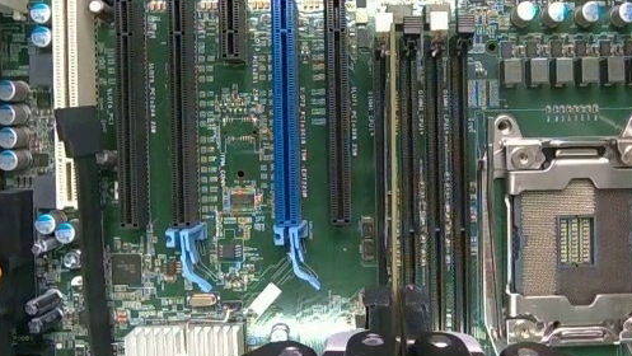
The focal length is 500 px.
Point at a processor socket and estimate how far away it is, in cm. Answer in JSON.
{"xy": [579, 232], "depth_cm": 20.3}
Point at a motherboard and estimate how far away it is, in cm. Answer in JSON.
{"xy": [232, 167], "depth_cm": 20.3}
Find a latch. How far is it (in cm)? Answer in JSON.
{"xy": [385, 22], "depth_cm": 18.4}
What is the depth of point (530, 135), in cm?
20.5
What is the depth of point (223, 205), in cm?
20.3
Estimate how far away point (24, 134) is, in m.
0.198
